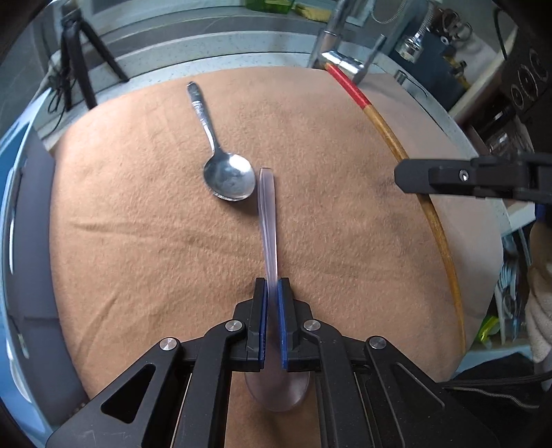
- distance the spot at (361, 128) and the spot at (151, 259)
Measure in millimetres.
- 223 millimetres
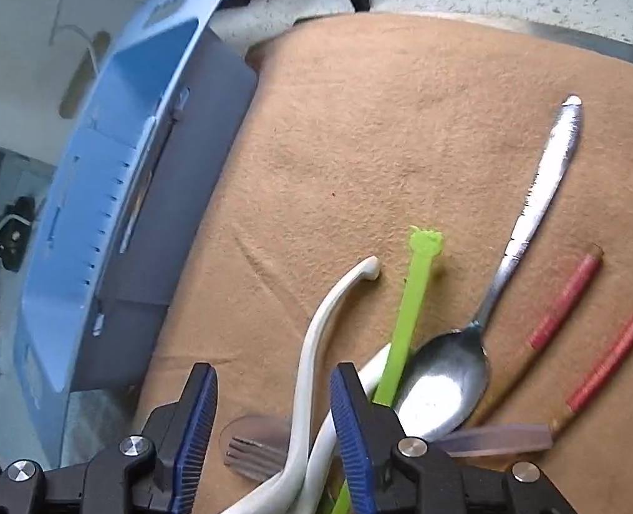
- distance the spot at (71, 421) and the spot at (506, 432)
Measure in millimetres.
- 398 millimetres
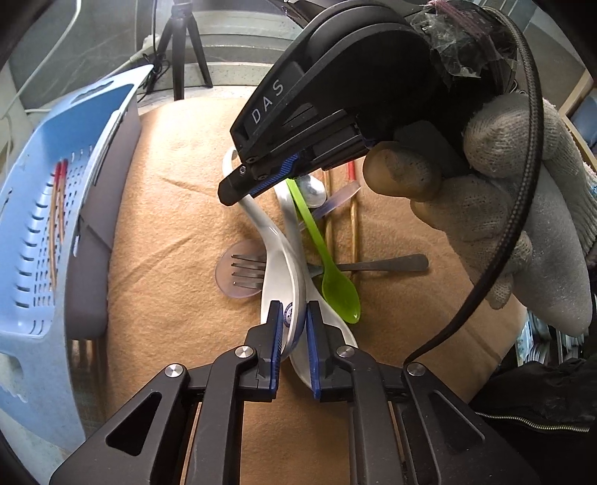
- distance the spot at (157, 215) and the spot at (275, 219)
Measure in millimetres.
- 96 millimetres
